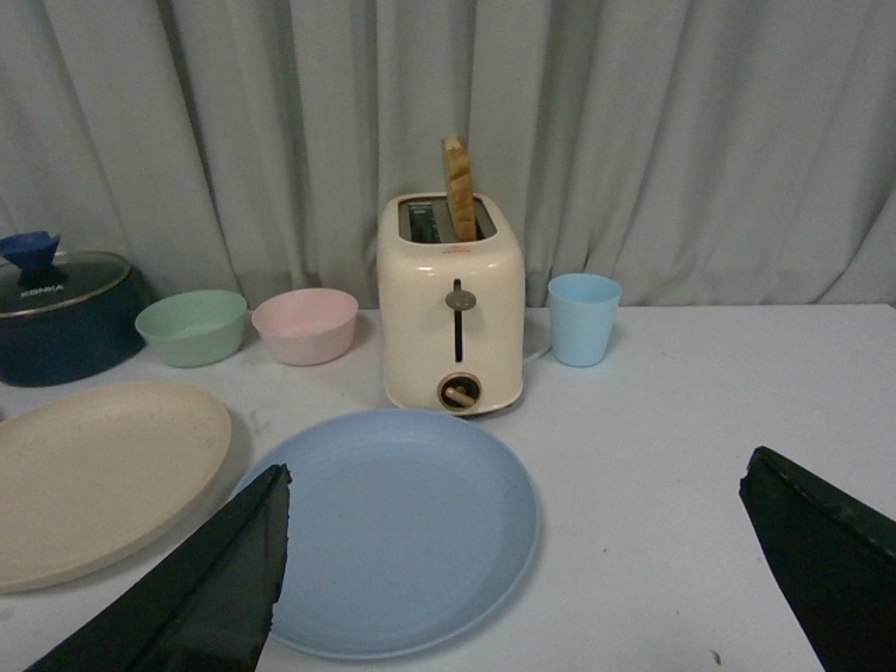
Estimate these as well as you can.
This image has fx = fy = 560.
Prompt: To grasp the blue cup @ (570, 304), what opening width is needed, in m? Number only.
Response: 0.066

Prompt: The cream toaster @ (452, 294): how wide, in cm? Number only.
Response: 12.7

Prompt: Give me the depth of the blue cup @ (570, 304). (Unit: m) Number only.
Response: 0.581

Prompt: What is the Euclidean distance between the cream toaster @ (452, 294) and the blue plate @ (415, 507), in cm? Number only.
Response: 17.1

